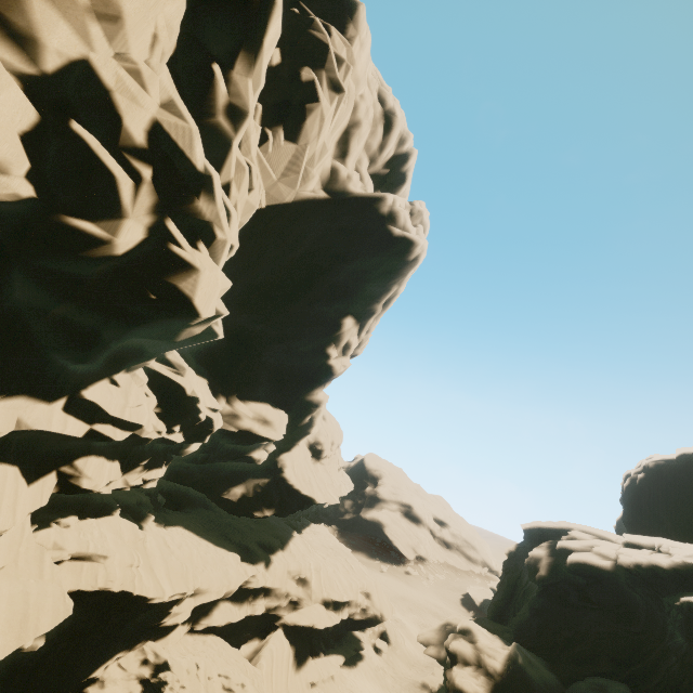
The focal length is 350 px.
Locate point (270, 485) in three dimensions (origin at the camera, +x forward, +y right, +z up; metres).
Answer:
(31.39, -6.92, -12.61)

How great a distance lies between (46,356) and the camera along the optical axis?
31.3ft

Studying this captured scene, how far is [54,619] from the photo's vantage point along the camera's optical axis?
9.92m

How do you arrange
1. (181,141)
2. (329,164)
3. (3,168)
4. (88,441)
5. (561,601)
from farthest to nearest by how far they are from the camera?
(561,601), (329,164), (88,441), (181,141), (3,168)

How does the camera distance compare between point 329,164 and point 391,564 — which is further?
point 391,564

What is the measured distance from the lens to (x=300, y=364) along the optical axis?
100 feet

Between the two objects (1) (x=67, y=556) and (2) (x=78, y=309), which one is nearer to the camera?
(2) (x=78, y=309)

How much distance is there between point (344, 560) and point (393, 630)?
11.8 metres

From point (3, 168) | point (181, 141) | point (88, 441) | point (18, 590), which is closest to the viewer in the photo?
point (3, 168)

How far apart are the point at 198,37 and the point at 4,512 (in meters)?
14.2

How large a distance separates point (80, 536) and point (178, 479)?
16534mm

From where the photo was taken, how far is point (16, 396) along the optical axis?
29.8ft

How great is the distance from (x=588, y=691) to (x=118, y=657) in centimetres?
2590

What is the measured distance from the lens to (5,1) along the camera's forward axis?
5289mm

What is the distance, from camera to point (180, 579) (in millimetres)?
18594

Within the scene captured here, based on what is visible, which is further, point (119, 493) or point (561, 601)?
point (561, 601)

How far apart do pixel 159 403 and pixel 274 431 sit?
11.0 metres

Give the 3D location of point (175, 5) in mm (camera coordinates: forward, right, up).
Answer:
(7727, -3803, 7594)

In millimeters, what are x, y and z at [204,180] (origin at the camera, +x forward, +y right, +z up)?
(8898, -3657, 4268)

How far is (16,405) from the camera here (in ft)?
30.1

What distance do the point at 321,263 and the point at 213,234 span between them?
1601 cm

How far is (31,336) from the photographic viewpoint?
29.2 ft

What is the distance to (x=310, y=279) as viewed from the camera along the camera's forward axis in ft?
84.1
